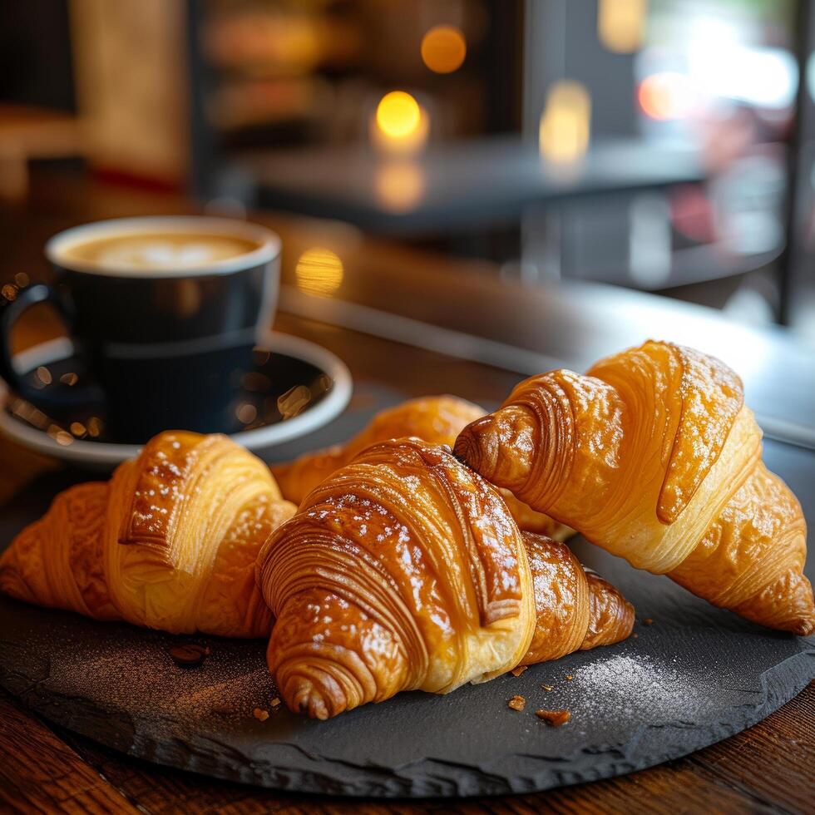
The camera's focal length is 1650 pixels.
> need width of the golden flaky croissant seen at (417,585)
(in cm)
8.4 centimeters.
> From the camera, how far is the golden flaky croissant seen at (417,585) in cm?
55.3 centimeters.
